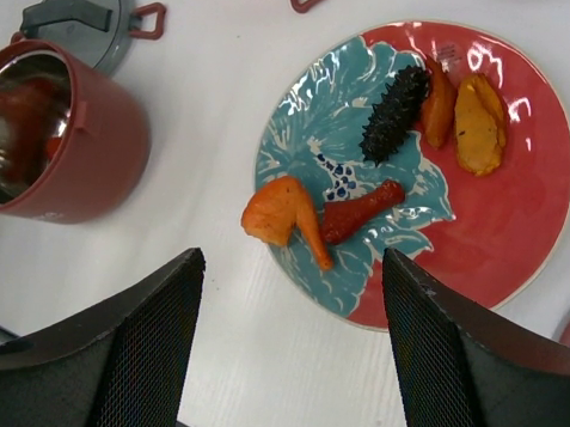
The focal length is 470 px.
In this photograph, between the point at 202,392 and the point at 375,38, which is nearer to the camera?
the point at 375,38

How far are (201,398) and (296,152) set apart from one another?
202 mm

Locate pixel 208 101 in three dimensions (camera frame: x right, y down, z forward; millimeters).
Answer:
(-68, -101, 417)

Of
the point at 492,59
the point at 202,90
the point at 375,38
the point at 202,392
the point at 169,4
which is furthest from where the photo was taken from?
the point at 169,4

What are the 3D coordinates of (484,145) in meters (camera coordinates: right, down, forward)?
(0.126, -0.043, 0.288)

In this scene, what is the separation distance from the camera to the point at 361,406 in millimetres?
317

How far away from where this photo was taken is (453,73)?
0.315 m

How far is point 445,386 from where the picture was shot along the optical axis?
86 millimetres

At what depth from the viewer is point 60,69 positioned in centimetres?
40.4

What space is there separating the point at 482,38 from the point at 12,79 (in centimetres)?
38.6

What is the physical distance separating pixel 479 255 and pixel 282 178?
0.458 feet

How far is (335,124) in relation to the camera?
35.0cm

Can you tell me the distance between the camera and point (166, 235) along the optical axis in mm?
408

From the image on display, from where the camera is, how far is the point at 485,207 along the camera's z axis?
295mm

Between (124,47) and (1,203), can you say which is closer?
(1,203)

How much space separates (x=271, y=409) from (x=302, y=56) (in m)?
0.276

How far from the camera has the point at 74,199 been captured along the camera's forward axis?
0.380 metres

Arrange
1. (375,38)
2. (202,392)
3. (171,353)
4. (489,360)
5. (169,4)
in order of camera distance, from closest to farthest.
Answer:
(489,360), (171,353), (375,38), (202,392), (169,4)

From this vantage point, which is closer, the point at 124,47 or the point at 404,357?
the point at 404,357

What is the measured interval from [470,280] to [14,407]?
0.275 m

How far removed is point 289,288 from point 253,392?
8.0 centimetres

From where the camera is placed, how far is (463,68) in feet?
1.022

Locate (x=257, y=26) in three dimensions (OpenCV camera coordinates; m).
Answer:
(-0.025, -0.166, 0.411)
